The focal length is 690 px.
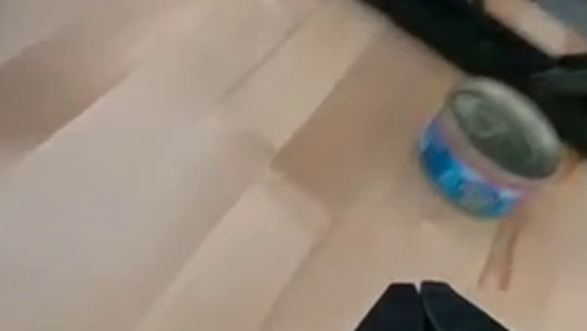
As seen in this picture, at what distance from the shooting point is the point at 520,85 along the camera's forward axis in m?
0.52

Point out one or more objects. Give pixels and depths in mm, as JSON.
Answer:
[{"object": "plank bench", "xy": [81, 198], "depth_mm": 336}]

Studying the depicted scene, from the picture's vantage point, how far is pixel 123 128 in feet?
1.22

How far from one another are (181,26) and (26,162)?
0.15 meters

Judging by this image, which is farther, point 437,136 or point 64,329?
point 437,136

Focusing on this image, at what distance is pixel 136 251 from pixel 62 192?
1.79 inches

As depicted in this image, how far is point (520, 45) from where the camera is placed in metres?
0.55

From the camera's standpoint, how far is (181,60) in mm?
423

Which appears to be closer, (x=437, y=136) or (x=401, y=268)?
(x=401, y=268)

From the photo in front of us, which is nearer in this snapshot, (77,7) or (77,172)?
(77,172)

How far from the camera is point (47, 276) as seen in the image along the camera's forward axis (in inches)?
11.97

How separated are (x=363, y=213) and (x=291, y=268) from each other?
0.07m

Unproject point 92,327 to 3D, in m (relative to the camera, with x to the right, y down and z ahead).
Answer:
(-0.086, 0.070, 0.296)

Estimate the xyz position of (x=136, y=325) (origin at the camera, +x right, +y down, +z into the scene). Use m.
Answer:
(-0.069, 0.071, 0.305)

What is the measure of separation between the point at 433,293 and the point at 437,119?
1.121ft

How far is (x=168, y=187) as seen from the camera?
0.36m

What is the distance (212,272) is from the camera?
337 mm

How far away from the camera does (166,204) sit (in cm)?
35.2
